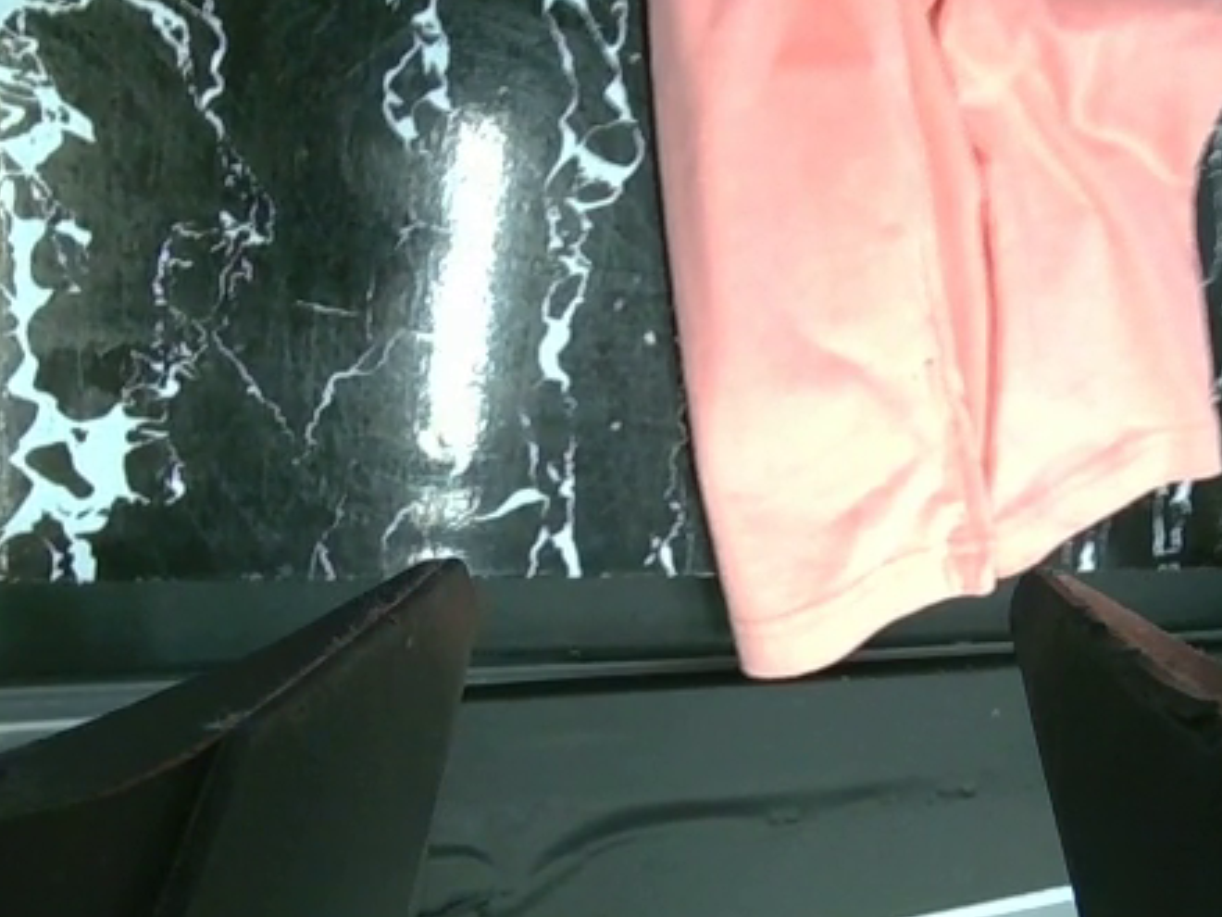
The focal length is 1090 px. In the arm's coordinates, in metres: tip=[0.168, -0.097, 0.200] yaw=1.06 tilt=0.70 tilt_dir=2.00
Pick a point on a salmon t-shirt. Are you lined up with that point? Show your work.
Salmon t-shirt: pixel (948, 59)
Going straight down, the gripper lands at: (456, 325)
Error right in the picture ≈ 0.162 m
Error up in the picture ≈ 0.077 m
Picture right, in the arm's axes = (cos(yaw), sin(yaw)) = (cos(1.06), sin(1.06)) = (0.489, 0.872)
Picture up, in the arm's axes = (-sin(yaw), cos(yaw)) = (-0.872, 0.489)
Move = error right · picture right + error up · picture up = 0.162 · (0.489, 0.872) + 0.077 · (-0.872, 0.489) = (0.012, 0.179) m
New position = tip + move = (0.168, -0.097) + (0.012, 0.179) = (0.180, 0.082) m
Length of the move = √(0.012² + 0.179²) = 0.179 m
Lined up (within 0.02 m)? 0.179 ≥ 0.02, so no
